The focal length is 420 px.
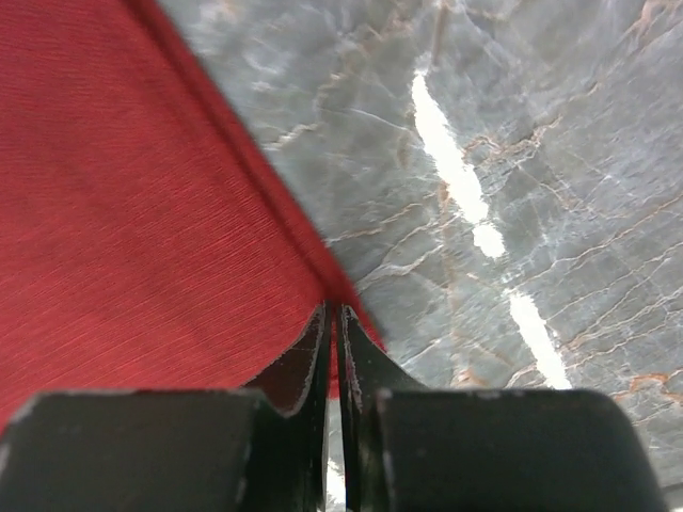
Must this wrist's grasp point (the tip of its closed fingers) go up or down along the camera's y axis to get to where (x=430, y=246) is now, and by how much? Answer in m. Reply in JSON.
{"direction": "up", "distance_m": 0.024}

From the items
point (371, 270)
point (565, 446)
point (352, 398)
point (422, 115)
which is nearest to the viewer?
point (565, 446)

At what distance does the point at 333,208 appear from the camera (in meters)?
0.137

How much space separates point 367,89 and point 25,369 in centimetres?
17.9

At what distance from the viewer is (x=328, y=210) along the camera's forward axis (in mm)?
138

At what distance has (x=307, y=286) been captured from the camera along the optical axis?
0.495ft

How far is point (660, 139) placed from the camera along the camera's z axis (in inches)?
4.84

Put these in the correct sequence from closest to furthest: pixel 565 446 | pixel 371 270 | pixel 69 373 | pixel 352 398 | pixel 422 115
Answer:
1. pixel 565 446
2. pixel 352 398
3. pixel 422 115
4. pixel 371 270
5. pixel 69 373

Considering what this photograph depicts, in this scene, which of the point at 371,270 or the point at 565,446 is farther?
the point at 371,270

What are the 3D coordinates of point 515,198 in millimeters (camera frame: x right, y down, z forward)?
(57, -19, 133)

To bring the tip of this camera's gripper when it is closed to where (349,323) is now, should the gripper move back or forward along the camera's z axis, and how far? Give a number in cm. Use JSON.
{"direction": "back", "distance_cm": 2.7}

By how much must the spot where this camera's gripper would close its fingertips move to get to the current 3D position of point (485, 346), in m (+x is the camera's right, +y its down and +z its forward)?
(0.059, 0.014, 0.013)

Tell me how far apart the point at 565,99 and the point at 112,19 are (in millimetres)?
129

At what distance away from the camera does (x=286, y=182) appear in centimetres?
13.4

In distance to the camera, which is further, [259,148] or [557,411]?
[259,148]

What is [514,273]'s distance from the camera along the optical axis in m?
0.146

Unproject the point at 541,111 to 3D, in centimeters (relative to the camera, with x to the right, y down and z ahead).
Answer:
(5.9, -4.2, 12.1)

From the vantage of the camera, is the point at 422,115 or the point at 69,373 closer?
the point at 422,115

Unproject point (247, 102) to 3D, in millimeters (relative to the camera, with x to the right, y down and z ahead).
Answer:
(-27, -45, 123)

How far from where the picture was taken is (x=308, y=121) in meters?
0.124

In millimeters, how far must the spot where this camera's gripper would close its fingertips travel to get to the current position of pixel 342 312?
15

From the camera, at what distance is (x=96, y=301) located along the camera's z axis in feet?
0.516

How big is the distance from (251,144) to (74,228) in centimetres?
7.1

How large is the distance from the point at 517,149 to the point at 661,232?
5.9 cm

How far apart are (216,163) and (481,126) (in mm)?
82

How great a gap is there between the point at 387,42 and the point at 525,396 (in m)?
0.107

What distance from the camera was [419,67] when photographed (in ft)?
0.382
